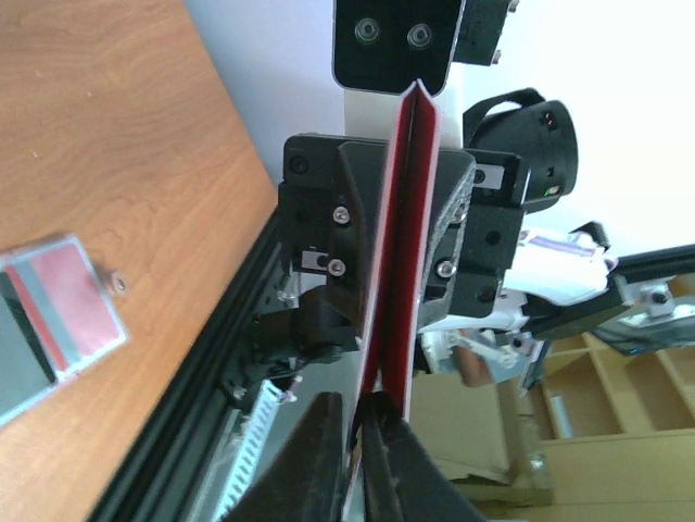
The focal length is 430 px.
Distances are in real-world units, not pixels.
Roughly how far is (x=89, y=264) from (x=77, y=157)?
0.330 feet

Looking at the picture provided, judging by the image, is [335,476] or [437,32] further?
[437,32]

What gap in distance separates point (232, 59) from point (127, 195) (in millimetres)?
365

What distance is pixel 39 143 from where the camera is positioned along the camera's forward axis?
13.41 inches

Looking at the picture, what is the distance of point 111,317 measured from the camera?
35.8cm

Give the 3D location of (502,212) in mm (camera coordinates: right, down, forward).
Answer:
(66, -21, 176)

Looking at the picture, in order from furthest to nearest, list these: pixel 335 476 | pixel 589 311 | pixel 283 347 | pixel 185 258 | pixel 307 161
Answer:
pixel 283 347 > pixel 185 258 > pixel 589 311 > pixel 307 161 > pixel 335 476

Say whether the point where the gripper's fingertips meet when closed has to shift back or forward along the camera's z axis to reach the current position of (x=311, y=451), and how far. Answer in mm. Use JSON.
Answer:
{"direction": "back", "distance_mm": 29}

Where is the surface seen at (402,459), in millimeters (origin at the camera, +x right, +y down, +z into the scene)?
(9, 29, 63)

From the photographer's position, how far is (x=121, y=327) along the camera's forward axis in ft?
1.190

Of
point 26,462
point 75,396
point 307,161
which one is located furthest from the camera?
point 75,396

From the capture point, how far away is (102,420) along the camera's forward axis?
339 mm

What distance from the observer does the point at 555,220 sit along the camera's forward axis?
2.369 feet

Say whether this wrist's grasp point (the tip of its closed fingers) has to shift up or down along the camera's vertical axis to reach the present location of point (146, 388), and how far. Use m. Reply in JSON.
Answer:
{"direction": "down", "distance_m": 0.081}

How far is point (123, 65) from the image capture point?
449 millimetres

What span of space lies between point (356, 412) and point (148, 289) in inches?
15.13

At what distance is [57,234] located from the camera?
1.110ft

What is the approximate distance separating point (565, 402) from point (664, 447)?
89.1 cm

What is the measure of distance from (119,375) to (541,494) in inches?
122.56

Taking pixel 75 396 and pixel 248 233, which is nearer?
pixel 75 396

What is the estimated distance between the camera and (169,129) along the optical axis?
500 mm

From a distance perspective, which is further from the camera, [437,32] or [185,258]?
[185,258]

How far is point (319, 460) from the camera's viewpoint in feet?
0.210

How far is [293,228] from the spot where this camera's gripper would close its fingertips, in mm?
111

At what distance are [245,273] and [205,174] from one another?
14.1 centimetres

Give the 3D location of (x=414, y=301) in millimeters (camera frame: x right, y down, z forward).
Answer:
(14, 8, 83)

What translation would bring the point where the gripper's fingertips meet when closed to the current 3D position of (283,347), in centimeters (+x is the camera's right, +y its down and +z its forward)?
(-7.6, 7.0, 43.2)
